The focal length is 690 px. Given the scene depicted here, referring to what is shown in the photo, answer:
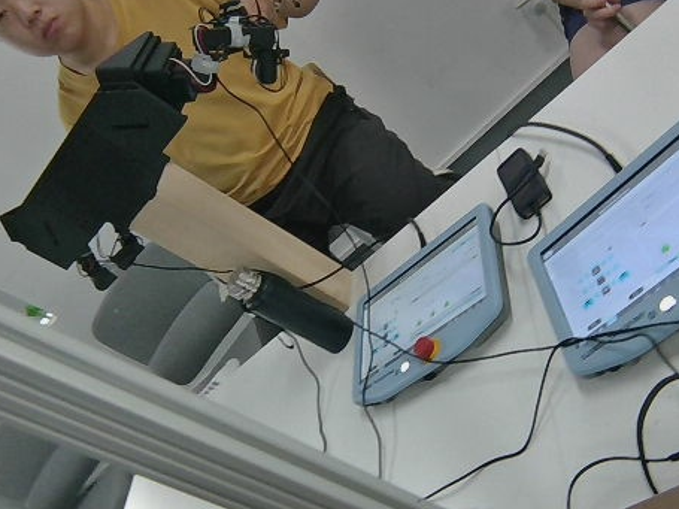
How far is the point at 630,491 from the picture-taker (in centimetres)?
61.9

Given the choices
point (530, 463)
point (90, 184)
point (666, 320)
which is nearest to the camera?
point (666, 320)

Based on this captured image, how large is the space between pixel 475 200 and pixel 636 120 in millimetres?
278

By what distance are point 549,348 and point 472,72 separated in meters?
1.743

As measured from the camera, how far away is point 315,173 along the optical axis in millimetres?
1483

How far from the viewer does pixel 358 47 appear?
91.16 inches

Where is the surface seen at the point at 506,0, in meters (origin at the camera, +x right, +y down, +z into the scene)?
(0.531, -0.806, 2.184)

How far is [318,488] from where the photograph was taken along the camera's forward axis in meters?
0.444

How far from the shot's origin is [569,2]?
4.666ft

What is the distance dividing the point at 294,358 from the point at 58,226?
1.558ft

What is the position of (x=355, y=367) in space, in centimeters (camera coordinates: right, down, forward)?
(2.6, 17.6, 106.4)

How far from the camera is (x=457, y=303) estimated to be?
0.937 metres

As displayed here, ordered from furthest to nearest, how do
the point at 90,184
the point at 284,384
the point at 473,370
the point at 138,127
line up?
1. the point at 284,384
2. the point at 90,184
3. the point at 138,127
4. the point at 473,370

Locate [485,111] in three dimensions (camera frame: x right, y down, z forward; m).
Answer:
(0.523, -0.513, 2.455)

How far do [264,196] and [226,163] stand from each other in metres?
0.112

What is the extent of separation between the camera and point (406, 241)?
117.6cm

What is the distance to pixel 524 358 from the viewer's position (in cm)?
81.9

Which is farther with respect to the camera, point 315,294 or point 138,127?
point 315,294

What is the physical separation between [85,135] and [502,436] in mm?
715

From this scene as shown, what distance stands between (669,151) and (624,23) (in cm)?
67.4

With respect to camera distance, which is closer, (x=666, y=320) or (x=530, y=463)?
(x=666, y=320)

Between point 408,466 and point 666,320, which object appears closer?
point 666,320

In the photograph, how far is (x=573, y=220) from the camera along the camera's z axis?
820 millimetres
